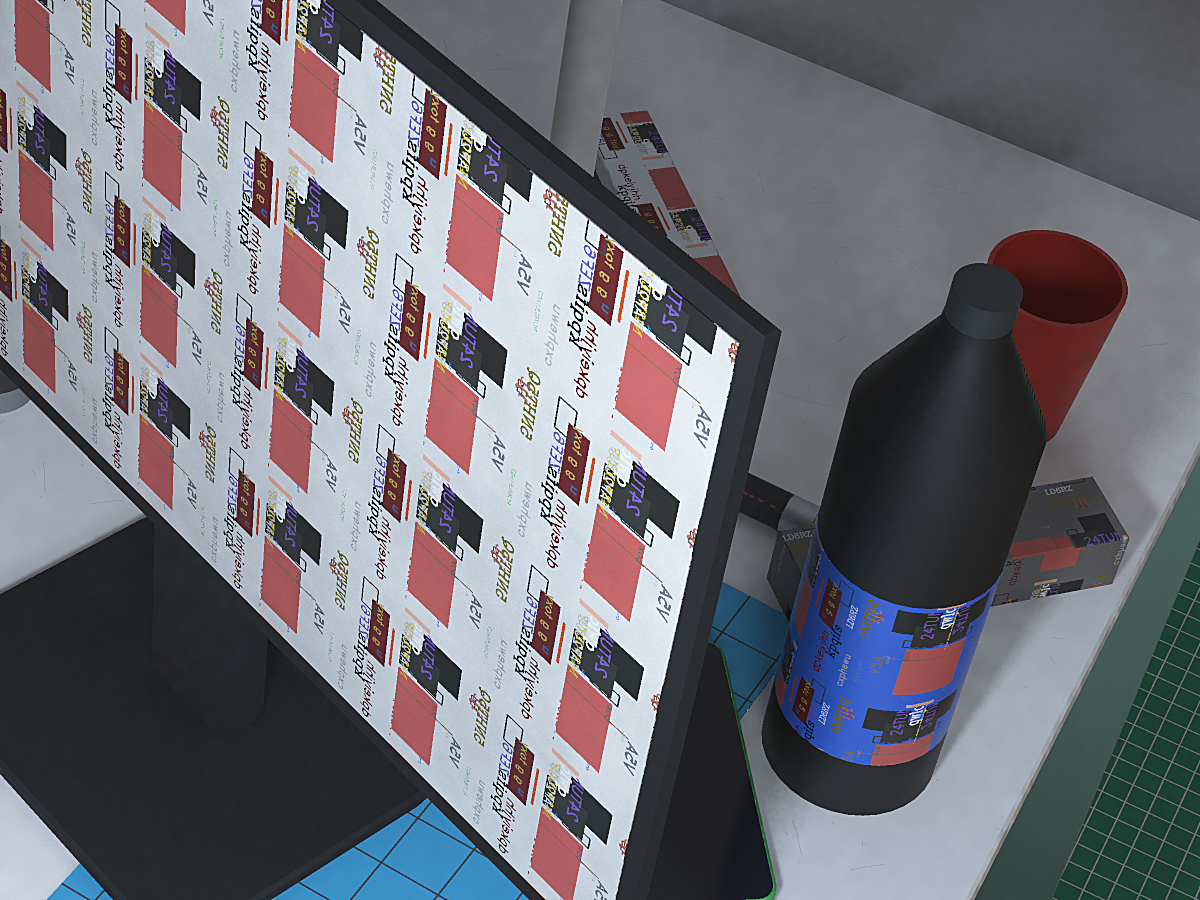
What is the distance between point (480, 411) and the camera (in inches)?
40.66

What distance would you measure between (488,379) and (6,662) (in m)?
0.450

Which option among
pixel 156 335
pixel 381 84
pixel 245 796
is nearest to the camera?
pixel 381 84

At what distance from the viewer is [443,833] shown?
134.9 cm

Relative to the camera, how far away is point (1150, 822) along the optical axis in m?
2.371

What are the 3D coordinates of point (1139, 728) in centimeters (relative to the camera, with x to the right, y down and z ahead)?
(46.1, 23.8, 244.1)

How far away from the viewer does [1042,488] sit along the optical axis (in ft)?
4.944

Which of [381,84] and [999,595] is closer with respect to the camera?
[381,84]

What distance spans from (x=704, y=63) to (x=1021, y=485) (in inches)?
24.09

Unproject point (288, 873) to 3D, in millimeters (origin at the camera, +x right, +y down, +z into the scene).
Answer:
(-143, 194, 1311)

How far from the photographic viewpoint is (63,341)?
1.274m

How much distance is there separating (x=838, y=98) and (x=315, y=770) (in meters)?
0.629

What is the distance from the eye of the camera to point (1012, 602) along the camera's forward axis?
1498 mm

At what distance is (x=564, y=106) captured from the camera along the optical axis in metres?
1.517

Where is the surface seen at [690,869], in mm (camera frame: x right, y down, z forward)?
(43, 197, 1343)

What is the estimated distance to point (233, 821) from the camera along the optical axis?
4.353 feet

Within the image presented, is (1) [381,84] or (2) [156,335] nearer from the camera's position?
(1) [381,84]

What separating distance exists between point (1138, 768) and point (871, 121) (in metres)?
0.849

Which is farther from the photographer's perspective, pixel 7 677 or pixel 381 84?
pixel 7 677

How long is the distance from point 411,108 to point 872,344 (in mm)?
682

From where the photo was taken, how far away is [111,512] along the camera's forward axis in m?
1.464

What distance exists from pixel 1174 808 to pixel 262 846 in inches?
49.05

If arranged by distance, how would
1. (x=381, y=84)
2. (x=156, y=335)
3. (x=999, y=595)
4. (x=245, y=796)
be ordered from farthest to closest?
(x=999, y=595)
(x=245, y=796)
(x=156, y=335)
(x=381, y=84)
